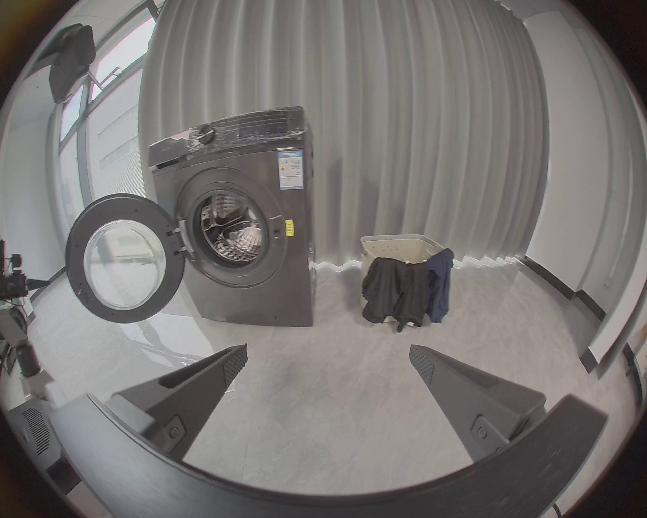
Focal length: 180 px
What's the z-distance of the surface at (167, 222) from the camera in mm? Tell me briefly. Looks like 488mm.
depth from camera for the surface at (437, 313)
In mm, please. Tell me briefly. It's 668mm away.
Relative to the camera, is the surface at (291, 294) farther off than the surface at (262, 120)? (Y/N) Y.
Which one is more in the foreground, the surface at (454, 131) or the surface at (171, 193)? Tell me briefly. The surface at (171, 193) is closer to the camera.
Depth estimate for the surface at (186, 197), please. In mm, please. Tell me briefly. Somewhere near 502mm.
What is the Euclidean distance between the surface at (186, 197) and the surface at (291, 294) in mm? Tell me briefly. The distance is about 533mm.
